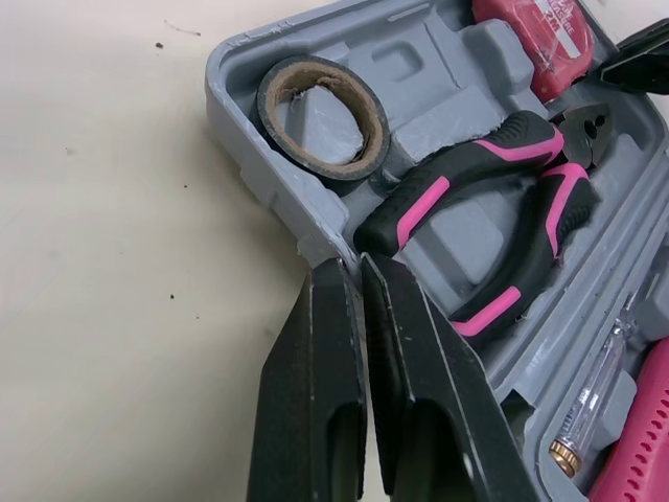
> nearer the camera? the spot at (587, 61) or the spot at (528, 408)
The spot at (528, 408)
> The spot at (443, 63) closer than 30 cm to the lens? (yes/no)
Yes
> Can you tell if the spot at (648, 63) is closer to the camera than the spot at (189, 316)? (yes/no)
No
> If I'm looking through this camera, how far away is the spot at (432, 313) in cm?
7.0 cm
> If I'm looking through this camera, how far away is the spot at (132, 183) in cm?
10.7 cm
